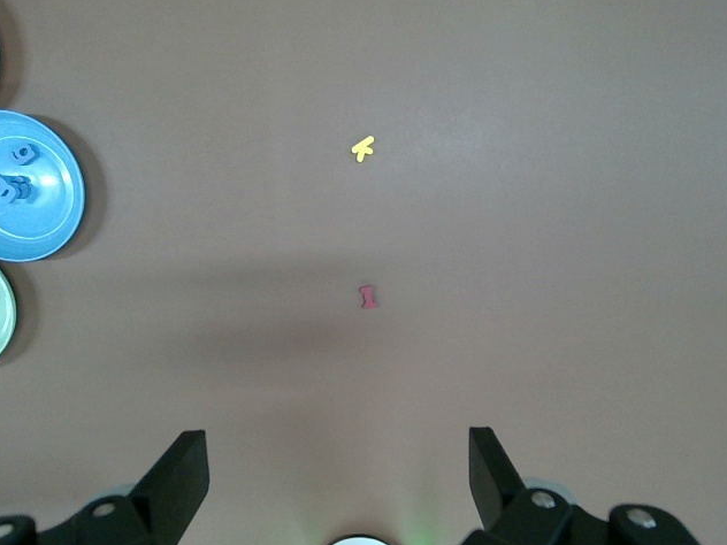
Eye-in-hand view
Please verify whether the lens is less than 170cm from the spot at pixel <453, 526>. yes
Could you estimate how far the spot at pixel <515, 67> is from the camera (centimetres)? 57.7
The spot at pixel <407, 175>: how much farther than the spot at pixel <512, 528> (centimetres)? 51.0
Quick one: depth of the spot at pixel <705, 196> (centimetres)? 60.1
